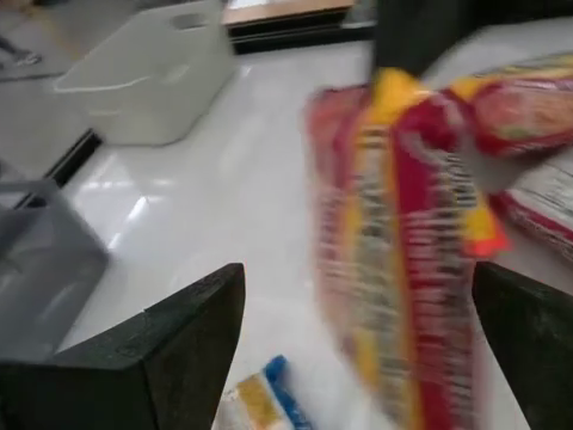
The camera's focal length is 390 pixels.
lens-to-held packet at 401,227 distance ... 4.0 inches
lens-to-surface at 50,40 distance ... 150.8 inches
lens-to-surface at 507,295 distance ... 3.3 inches
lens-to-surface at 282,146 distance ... 15.4 inches
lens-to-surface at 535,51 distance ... 14.4 inches
